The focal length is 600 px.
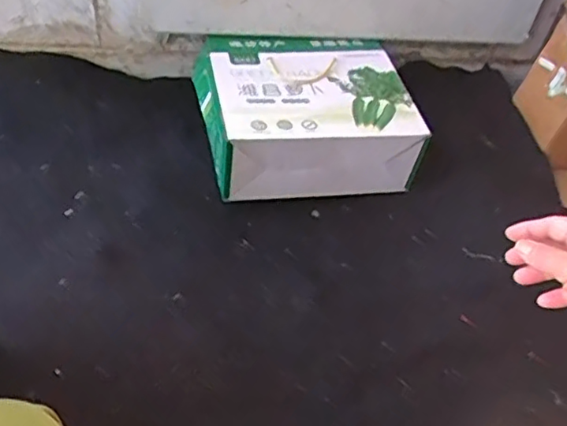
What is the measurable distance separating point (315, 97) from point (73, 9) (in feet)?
1.662

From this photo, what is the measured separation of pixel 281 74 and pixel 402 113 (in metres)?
0.238

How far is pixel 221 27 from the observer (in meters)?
1.175

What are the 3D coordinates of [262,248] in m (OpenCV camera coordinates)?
(-0.035, 0.060, 1.031)

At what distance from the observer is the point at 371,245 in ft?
3.550

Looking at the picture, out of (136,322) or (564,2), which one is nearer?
(136,322)

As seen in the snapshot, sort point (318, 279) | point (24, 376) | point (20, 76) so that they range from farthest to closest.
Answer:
point (20, 76) > point (318, 279) > point (24, 376)

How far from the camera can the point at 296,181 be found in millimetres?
1057

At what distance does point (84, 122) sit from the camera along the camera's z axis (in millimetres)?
1241

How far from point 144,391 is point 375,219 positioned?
0.501 metres

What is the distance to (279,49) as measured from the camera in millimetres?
1222

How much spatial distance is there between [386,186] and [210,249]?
1.116 feet

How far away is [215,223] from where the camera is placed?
1.035 metres

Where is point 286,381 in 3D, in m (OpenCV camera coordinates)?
(0.005, 0.247, 0.882)

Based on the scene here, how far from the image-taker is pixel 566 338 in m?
0.922

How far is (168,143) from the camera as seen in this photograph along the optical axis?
1239mm

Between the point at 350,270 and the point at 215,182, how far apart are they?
0.286 metres

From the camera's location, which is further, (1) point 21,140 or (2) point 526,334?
(1) point 21,140

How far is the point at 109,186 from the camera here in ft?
3.499

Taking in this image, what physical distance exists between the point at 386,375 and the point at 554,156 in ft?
2.354

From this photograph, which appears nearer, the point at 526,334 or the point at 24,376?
the point at 24,376

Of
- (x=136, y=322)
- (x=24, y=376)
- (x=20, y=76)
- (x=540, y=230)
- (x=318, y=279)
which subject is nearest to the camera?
(x=540, y=230)

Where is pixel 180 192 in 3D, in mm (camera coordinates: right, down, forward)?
(-182, -37, 1069)
